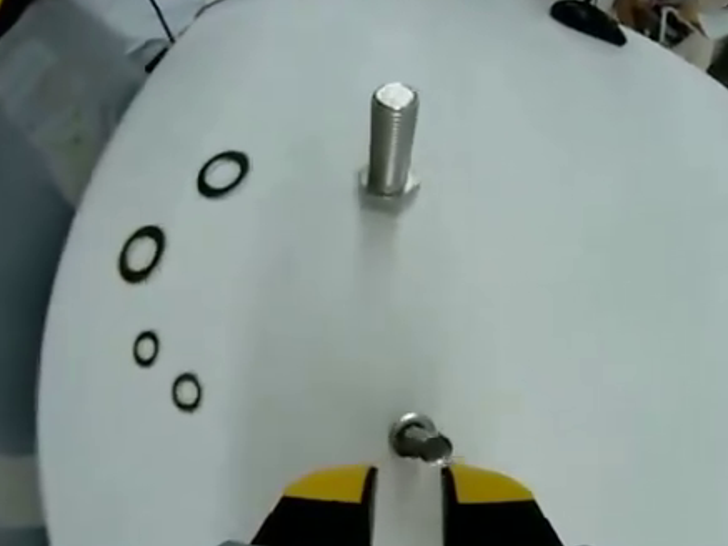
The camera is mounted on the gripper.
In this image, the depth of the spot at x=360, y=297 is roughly 6 inches.
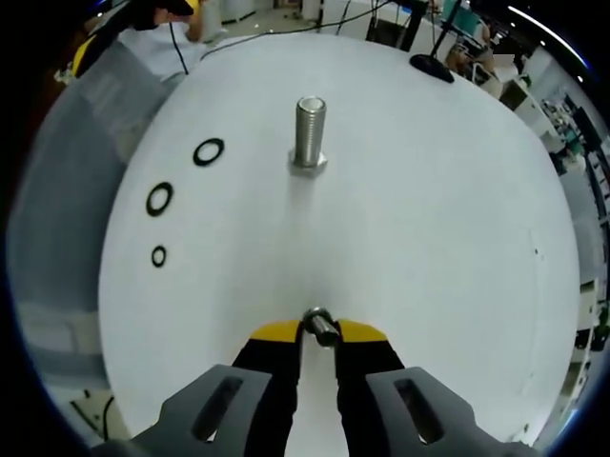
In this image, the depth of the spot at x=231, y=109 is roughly 7 inches.
